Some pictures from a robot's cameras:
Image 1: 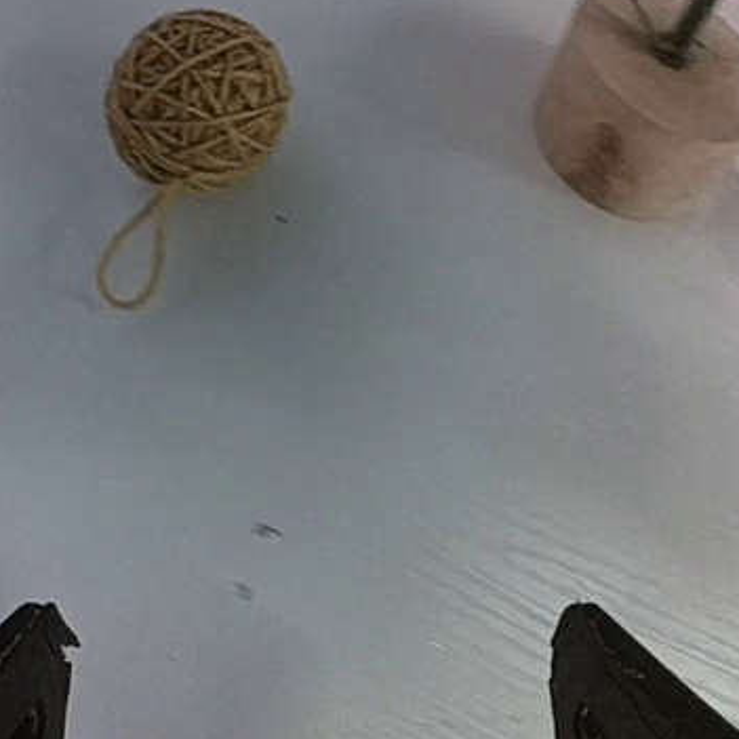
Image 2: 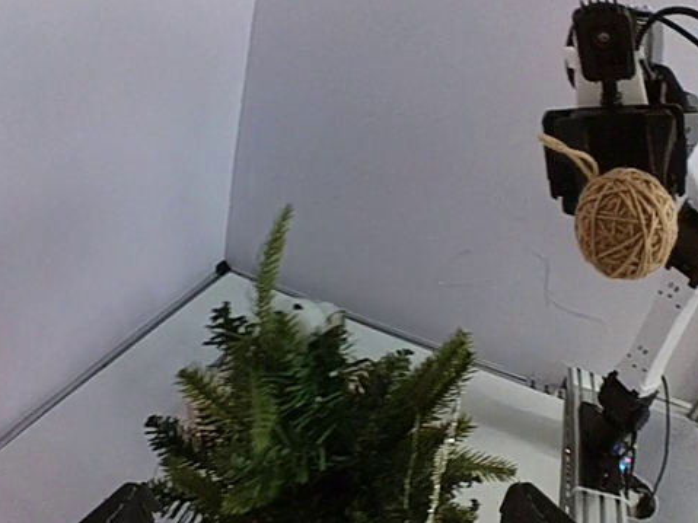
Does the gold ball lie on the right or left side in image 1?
left
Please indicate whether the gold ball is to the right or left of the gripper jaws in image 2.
right
